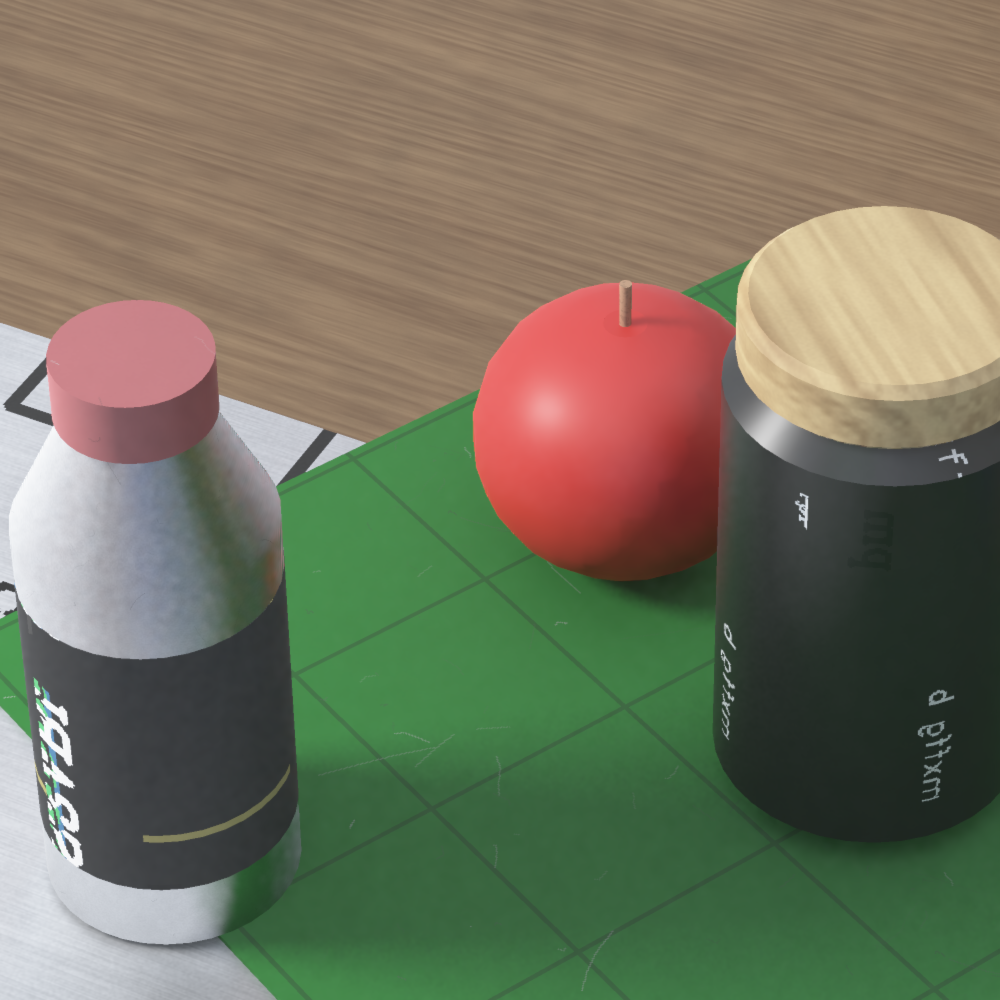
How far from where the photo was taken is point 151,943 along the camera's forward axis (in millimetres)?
861

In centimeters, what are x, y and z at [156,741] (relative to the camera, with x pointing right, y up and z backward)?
(-6.3, -4.4, -82.5)

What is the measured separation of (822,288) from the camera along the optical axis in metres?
0.821

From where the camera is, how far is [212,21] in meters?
2.727

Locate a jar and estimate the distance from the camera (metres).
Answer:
[862,527], 0.817 metres

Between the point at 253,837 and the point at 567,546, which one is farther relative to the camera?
the point at 567,546

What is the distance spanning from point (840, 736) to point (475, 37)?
1.888 meters

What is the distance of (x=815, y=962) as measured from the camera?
0.855 metres

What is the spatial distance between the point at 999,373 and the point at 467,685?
0.157 m

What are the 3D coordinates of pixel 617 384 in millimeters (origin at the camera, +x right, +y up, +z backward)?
(23, 23, -899)

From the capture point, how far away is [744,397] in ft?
2.707

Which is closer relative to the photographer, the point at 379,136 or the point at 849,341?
the point at 849,341

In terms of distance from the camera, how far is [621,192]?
259.4 cm

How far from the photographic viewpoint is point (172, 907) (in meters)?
0.854

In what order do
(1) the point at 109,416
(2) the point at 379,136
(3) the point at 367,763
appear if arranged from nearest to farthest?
(1) the point at 109,416 → (3) the point at 367,763 → (2) the point at 379,136

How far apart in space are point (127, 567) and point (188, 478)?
1.9cm

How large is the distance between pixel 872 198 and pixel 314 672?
5.583ft

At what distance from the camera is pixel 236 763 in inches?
32.91
